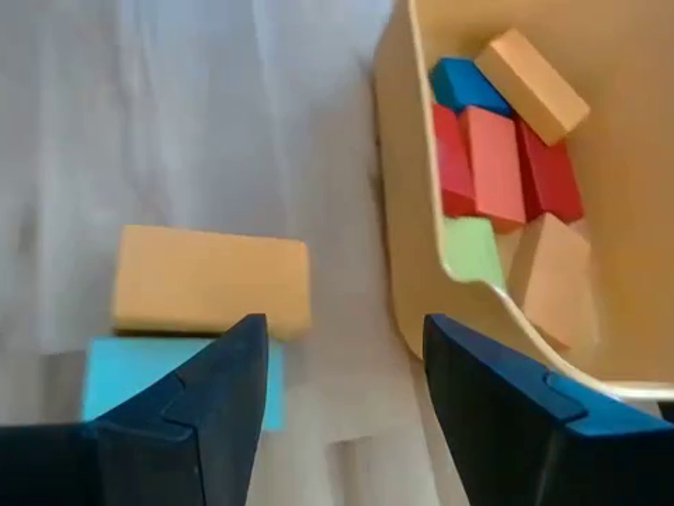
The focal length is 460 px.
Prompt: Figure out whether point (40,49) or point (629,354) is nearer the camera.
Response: Pretty sure it's point (40,49).

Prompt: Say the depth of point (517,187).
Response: I'd estimate 22.8 cm.

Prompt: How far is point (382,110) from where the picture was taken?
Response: Approximately 21.7 cm.

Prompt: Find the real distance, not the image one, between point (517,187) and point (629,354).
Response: Just about 8.9 cm.

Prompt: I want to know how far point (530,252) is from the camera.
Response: 21.9 cm or so.

